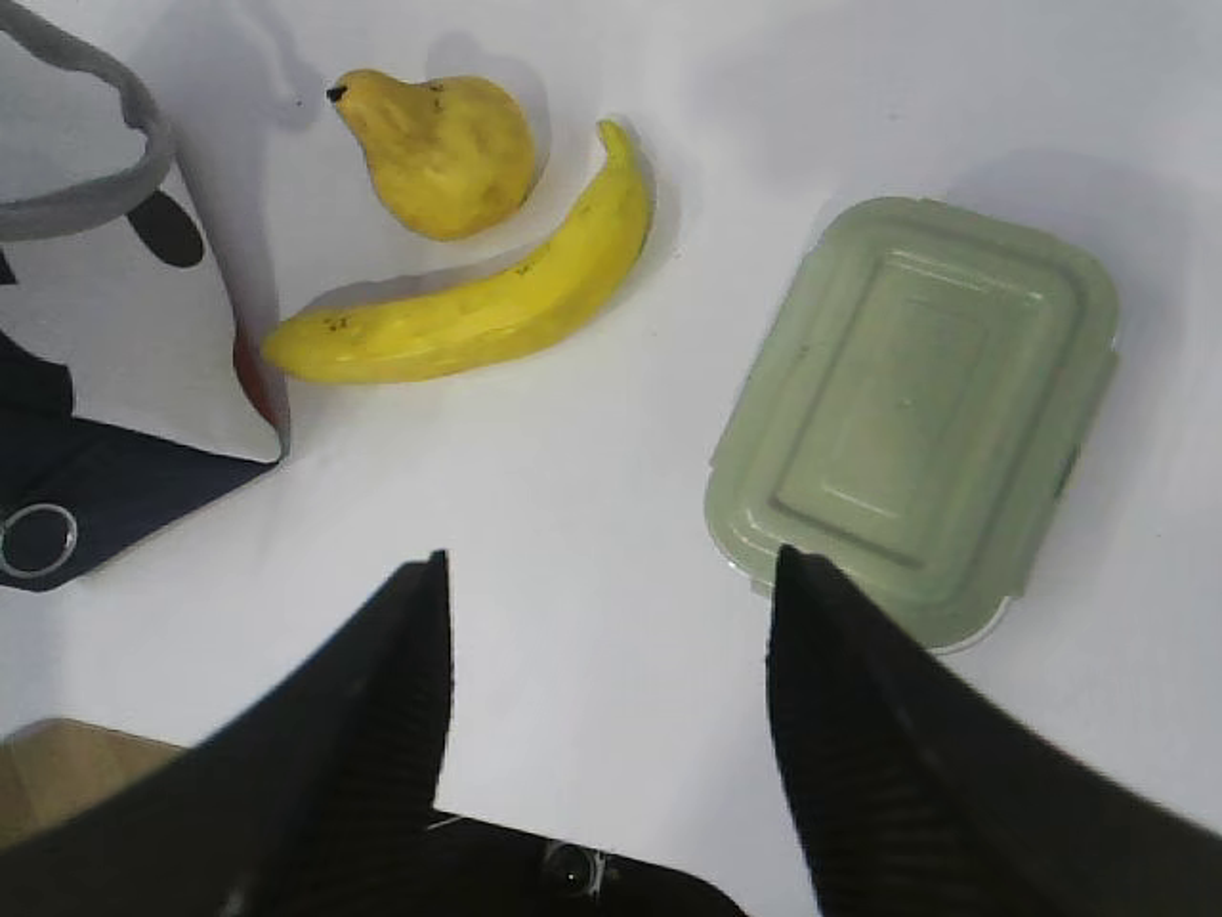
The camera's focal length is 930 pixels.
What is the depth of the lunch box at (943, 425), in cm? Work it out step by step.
Actual span: about 10.8 cm
Endpoints: (760, 349), (1068, 477)
Apparent span = sqrt((1068 - 760)^2 + (477 - 349)^2) = 334 px
Depth = focal length * actual span / apparent span = 930 * 10.8 / 334 = 30.1 cm
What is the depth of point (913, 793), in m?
0.072
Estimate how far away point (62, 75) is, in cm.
38.3
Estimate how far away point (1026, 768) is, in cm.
7.4
